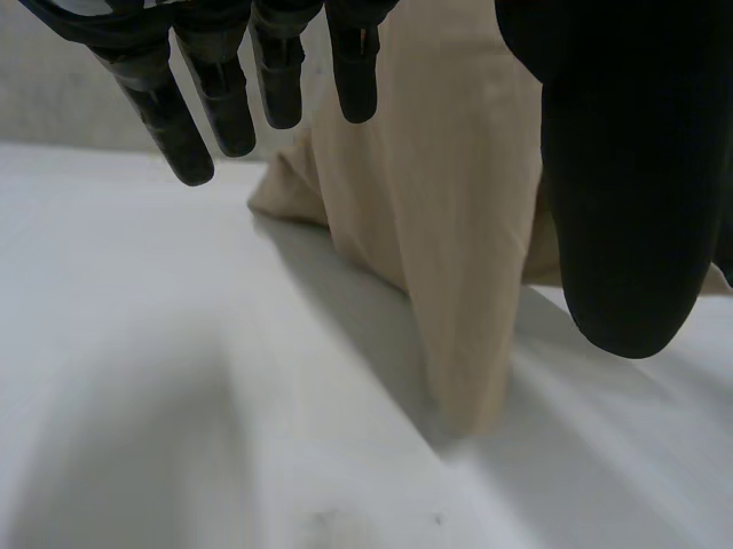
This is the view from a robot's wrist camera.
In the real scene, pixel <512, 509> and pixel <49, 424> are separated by 319 millimeters, point to point.
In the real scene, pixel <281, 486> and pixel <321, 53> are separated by 659 millimeters, point to point.
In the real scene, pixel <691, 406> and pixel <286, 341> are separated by 406 millimeters, point to point.
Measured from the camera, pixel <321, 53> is 725 millimeters away.
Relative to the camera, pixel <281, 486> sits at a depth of 303 millimeters.
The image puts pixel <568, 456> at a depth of 361 millimeters.
